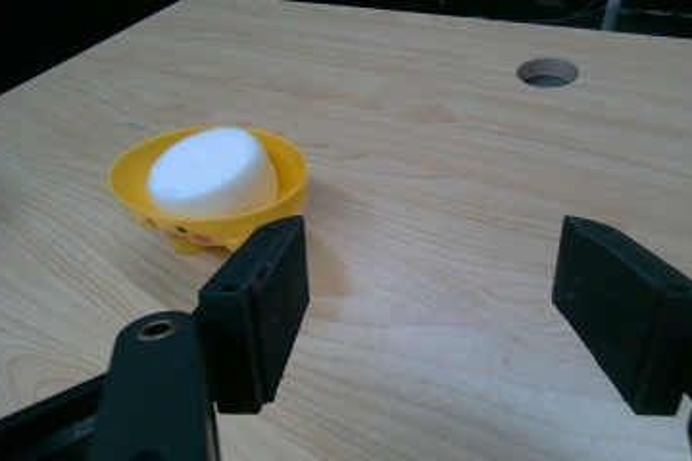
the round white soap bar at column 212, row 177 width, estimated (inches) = 2.5
